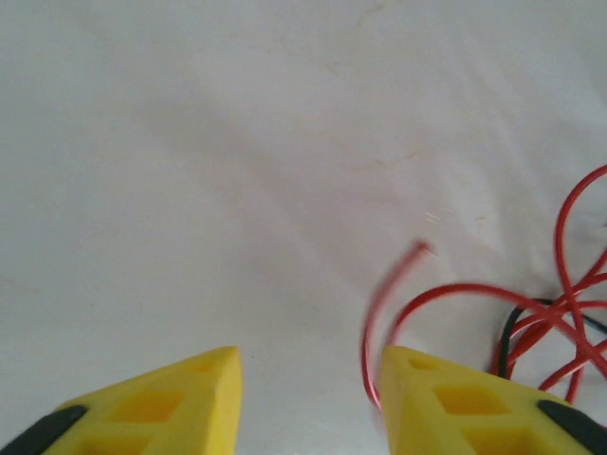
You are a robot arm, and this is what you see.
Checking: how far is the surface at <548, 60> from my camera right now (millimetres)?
179
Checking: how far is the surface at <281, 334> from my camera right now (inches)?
6.0
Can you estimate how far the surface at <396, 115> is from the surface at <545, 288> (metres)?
0.103
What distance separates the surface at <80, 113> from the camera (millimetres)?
152
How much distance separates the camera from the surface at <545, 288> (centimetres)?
16.7
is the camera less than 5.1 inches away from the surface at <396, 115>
No.
